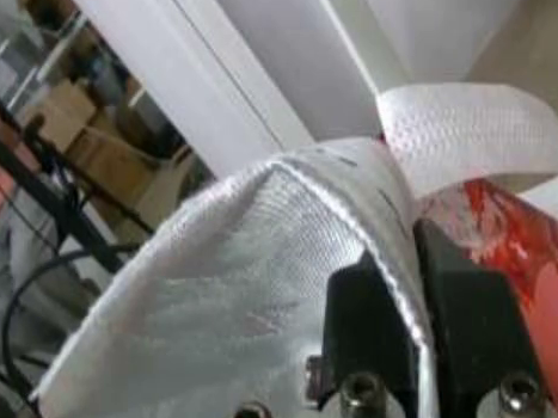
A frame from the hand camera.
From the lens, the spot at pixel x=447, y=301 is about 0.11 metres away.
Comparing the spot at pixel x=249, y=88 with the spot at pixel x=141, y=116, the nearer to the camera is the spot at pixel x=249, y=88.
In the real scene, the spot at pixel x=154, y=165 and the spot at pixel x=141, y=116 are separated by 0.29 metres, point to point.
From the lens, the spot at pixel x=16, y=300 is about 1.83 metres away.
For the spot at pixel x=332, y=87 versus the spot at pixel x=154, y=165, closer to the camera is the spot at pixel x=332, y=87.
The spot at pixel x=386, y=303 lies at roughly 0.11 metres from the camera.
